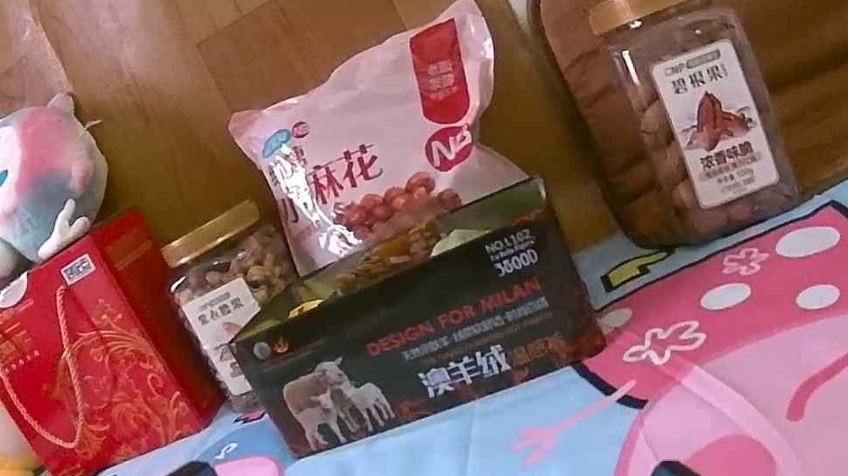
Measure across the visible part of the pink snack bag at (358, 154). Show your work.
Physical size ≈ 19.5 cm
Opposite edges: (276, 195), (491, 89)
Size in pixels = sqrt((491 - 276)^2 + (195 - 89)^2) = 240 px
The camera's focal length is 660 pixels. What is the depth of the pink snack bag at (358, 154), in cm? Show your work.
Depth = focal length * physical size / size in pixels = 660 * 19.5 / 240 = 53.6 cm
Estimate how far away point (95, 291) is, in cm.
49.5
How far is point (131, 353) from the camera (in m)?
0.515
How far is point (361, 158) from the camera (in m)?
0.495
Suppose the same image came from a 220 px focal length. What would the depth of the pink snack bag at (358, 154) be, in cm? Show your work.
Depth = focal length * physical size / size in pixels = 220 * 19.5 / 240 = 17.9 cm
